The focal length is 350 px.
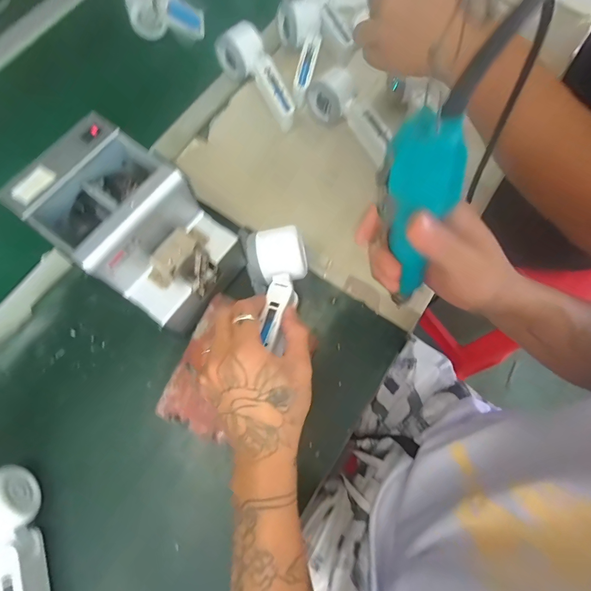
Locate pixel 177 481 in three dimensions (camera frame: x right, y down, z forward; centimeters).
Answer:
(-13.8, 21.7, 40.3)

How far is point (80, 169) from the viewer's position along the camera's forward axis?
1.104 ft

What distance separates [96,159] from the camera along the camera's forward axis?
1.121 feet

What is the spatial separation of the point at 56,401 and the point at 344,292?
36.9 cm

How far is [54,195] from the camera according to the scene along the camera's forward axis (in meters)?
0.33

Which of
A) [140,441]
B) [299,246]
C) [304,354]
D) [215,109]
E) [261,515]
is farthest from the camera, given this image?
[215,109]

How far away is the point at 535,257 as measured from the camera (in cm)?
62.5

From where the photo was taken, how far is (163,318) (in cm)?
35.0

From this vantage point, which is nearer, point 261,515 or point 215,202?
point 261,515

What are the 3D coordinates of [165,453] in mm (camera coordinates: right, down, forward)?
(-152, 185, 405)

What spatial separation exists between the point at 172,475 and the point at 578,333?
1.480 ft

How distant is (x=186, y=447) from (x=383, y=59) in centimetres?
47.5

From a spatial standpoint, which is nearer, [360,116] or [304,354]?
[304,354]

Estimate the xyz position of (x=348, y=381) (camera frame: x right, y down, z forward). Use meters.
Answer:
(0.065, 0.105, 0.423)

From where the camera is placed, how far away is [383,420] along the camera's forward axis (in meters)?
0.57

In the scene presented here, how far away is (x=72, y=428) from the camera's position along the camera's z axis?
398mm

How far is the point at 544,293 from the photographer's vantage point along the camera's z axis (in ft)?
0.98

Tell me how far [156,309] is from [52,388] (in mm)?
182

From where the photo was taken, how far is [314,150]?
19.78 inches

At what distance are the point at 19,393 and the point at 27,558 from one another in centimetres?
16.8

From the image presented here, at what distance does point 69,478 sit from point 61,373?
0.385ft

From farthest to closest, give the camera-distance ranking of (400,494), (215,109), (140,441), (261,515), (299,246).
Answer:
(215,109) → (400,494) → (140,441) → (299,246) → (261,515)

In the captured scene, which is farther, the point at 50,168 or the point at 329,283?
the point at 329,283
